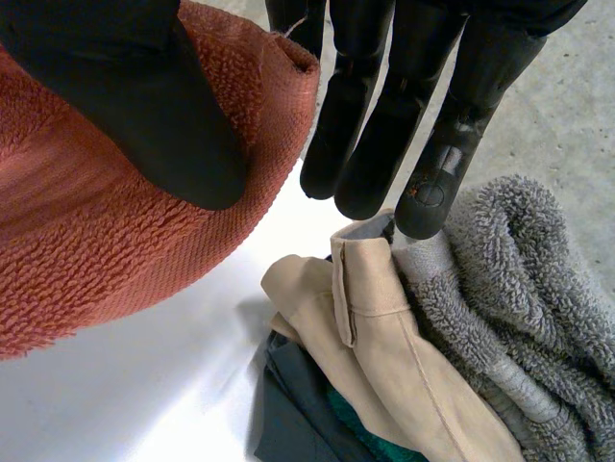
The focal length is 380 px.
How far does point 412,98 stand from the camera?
0.410 feet

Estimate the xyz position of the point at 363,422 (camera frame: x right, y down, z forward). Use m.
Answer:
(0.031, 0.102, 0.198)

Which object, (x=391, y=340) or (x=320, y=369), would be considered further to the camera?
(x=320, y=369)

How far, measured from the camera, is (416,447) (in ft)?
0.596

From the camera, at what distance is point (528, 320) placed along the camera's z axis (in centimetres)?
16.1

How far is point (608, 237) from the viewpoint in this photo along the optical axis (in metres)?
0.530

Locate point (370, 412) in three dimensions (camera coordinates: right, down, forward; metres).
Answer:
(0.034, 0.095, 0.194)

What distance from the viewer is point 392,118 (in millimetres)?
125

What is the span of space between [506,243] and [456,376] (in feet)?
0.230

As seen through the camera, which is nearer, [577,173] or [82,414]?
[82,414]

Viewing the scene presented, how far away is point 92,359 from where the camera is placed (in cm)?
17.6

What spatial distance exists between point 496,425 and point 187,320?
17.6 centimetres

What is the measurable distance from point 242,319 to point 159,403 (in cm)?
9.2

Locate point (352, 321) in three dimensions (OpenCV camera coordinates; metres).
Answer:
(0.025, 0.049, 0.196)

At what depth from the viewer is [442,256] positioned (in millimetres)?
178

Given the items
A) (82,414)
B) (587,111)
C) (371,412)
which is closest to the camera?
(82,414)

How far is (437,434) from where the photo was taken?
0.175 m

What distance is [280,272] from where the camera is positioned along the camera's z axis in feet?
0.768

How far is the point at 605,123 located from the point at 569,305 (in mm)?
477

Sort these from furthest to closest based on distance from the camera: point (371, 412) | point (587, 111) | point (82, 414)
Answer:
point (587, 111) > point (371, 412) > point (82, 414)

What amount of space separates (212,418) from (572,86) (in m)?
0.576

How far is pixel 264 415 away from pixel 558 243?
0.170m

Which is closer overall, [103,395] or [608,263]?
[103,395]
